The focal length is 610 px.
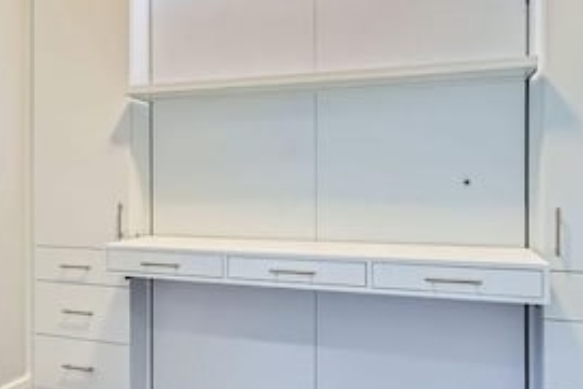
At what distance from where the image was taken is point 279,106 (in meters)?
2.65

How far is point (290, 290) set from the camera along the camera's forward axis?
265cm

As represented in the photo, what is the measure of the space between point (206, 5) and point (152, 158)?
737 millimetres

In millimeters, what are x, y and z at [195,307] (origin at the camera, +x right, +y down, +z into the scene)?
(-452, 517, 2742)

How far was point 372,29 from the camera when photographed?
2544mm

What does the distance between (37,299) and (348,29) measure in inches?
72.9

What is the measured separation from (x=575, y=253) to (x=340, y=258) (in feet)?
2.46

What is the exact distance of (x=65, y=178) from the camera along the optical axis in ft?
8.79

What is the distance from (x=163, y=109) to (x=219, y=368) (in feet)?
3.96

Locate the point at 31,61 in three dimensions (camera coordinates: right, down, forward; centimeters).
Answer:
(-125, -64, 271)

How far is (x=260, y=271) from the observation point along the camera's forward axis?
231 centimetres

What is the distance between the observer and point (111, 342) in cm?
265

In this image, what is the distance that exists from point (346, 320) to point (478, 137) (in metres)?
0.88

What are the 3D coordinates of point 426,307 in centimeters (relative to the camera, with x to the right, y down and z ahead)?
(49, 44, 254)

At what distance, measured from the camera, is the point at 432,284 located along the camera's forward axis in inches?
85.5

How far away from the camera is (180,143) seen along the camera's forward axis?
8.98ft

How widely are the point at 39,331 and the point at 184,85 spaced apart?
1.36 metres

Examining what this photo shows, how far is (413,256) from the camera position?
2.23 metres
